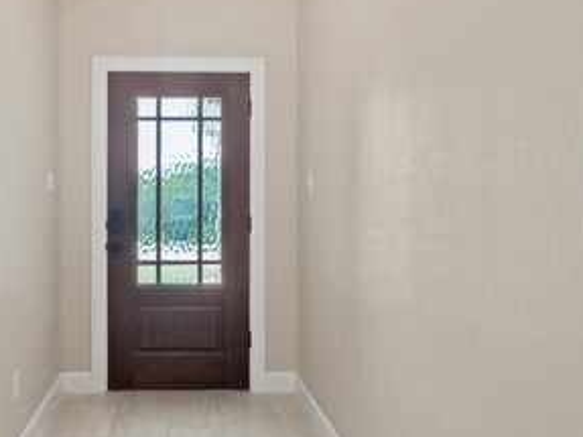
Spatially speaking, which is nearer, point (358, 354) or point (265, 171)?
point (358, 354)

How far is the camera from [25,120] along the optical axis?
9.63ft

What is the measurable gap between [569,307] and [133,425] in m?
2.66

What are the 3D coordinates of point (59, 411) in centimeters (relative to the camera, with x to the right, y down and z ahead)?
(-130, 108, 362)

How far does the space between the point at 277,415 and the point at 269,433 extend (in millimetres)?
290

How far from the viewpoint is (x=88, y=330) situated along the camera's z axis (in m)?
3.95

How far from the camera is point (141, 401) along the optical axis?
3.85 metres

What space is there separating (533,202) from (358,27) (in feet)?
4.82

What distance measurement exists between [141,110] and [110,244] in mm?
838

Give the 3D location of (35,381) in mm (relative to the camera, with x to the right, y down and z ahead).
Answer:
(-1292, 819, 3239)

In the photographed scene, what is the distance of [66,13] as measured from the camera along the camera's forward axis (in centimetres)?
380

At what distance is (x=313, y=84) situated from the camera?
11.7 feet

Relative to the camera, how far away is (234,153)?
403 centimetres

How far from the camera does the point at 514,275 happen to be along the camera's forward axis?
5.10 feet

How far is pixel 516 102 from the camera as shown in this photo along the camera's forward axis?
1521mm

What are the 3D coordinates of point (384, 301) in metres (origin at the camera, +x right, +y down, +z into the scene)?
(0.32, 0.29, 2.45)

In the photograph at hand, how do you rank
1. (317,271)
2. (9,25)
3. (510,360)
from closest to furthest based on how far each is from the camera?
(510,360) → (9,25) → (317,271)

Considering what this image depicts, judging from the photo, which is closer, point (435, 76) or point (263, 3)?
point (435, 76)

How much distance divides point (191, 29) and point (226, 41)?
8.8 inches

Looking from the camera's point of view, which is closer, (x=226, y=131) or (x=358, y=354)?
(x=358, y=354)

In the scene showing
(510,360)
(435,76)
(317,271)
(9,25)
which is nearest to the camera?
(510,360)

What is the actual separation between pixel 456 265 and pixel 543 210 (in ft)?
1.44

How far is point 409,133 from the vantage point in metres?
2.18
